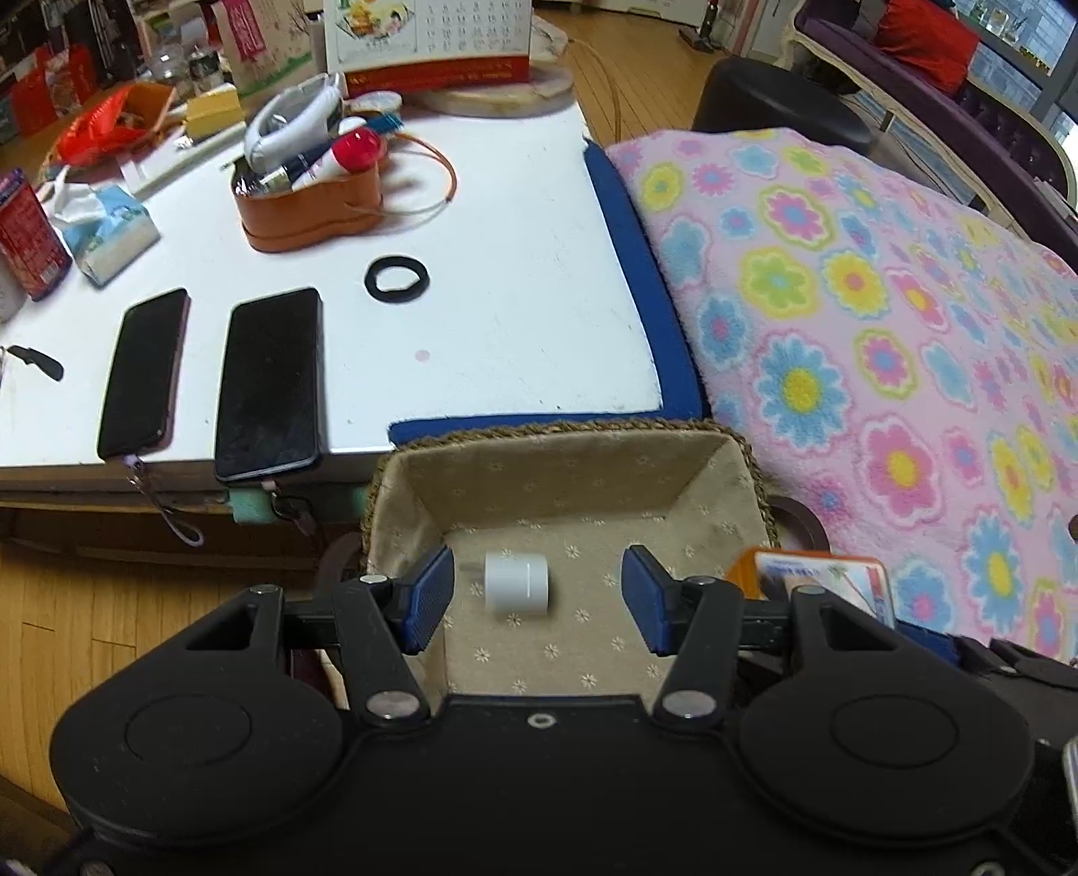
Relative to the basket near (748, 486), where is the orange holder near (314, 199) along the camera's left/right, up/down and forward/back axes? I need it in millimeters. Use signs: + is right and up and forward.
-320, 231, 65
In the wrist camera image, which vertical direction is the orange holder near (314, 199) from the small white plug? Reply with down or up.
up
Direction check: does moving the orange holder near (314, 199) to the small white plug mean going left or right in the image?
right
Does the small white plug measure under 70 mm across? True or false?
true
